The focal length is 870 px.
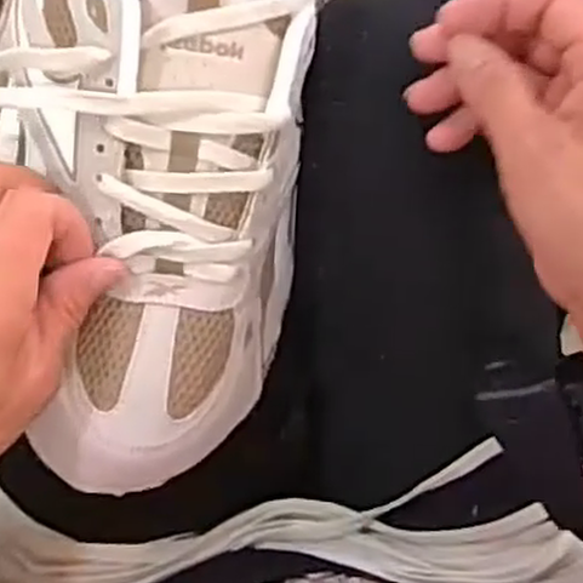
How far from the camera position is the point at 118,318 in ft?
1.138

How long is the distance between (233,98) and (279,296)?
0.312ft

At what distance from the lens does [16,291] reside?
30.7 centimetres

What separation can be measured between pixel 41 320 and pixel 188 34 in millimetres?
117

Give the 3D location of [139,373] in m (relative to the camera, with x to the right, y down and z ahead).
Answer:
(-0.057, 0.031, 0.346)

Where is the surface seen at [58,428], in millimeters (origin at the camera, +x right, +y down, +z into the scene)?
(-88, 51, 350)

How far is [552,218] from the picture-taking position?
0.267m

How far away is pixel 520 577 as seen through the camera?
0.389m

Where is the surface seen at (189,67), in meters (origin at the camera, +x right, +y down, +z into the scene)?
(-0.038, -0.085, 0.327)

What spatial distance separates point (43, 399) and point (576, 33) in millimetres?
229

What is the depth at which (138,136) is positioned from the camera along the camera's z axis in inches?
12.92

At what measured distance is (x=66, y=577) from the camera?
0.394 meters

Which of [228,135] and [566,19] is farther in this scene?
[228,135]

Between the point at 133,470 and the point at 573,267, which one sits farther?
the point at 133,470

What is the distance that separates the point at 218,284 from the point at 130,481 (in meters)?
0.086

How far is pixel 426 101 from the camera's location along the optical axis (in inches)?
12.37

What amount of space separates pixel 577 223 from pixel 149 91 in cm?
16.5

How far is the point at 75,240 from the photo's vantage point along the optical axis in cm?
33.4

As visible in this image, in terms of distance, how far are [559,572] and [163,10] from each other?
291 millimetres

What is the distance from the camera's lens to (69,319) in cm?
33.1
